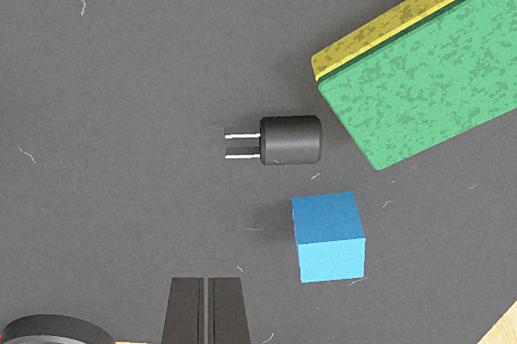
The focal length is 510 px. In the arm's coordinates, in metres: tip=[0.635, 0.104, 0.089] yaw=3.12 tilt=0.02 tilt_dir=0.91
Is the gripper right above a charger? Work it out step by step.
Charger: at (281, 140)
Going straight down, the gripper lands at: (210, 49)
Error right in the image ≈ 0.033 m
Error up in the image ≈ -0.035 m
Image right, in the arm's axes = (cos(yaw), sin(yaw)) = (cos(3.12), sin(3.12)) = (-1.000, 0.022)
Image up, in the arm's axes = (-sin(yaw), cos(yaw)) = (-0.022, -1.000)
Move = error right × image right + error up × image up = 0.033 × (-1.000, 0.022) + (-0.035) × (-0.022, -1.000) = (-0.032, 0.036) m
Target = tip + move = (0.635, 0.104) + (-0.032, 0.036) = (0.603, 0.140) m
Length of the move = √((-0.032)² + 0.036²) = 0.048 m
Lined up (within 0.02 m)? 0.048 ≥ 0.02, so no
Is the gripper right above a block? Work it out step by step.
Block: at (328, 236)
Going straight down, the gripper lands at: (210, 49)
Error right in the image ≈ 0.062 m
Error up in the image ≈ -0.089 m
Image right, in the arm's axes = (cos(yaw), sin(yaw)) = (cos(3.12), sin(3.12)) = (-1.000, 0.022)
Image up, in the arm's axes = (-sin(yaw), cos(yaw)) = (-0.022, -1.000)
Move = error right × image right + error up × image up = 0.062 × (-1.000, 0.022) + (-0.089) × (-0.022, -1.000) = (-0.060, 0.090) m
Target = tip + move = (0.635, 0.104) + (-0.060, 0.090) = (0.575, 0.194) m
Length of the move = √((-0.060)² + 0.090²) = 0.108 m
Lined up (within 0.02 m)? 0.108 ≥ 0.02, so no
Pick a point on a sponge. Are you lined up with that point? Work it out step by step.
Sponge: at (423, 74)
Going straight down, the gripper lands at: (210, 49)
Error right in the image ≈ 0.084 m
Error up in the image ≈ 0.004 m
Image right, in the arm's axes = (cos(yaw), sin(yaw)) = (cos(3.12), sin(3.12)) = (-1.000, 0.022)
Image up, in the arm's axes = (-sin(yaw), cos(yaw)) = (-0.022, -1.000)
Move = error right × image right + error up × image up = 0.084 × (-1.000, 0.022) + 0.004 × (-0.022, -1.000) = (-0.084, -0.002) m
Target = tip + move = (0.635, 0.104) + (-0.084, -0.002) = (0.551, 0.102) m
Length of the move = √((-0.084)² + (-0.002)²) = 0.084 m
Lined up (within 0.02 m)? 0.084 ≥ 0.02, so no
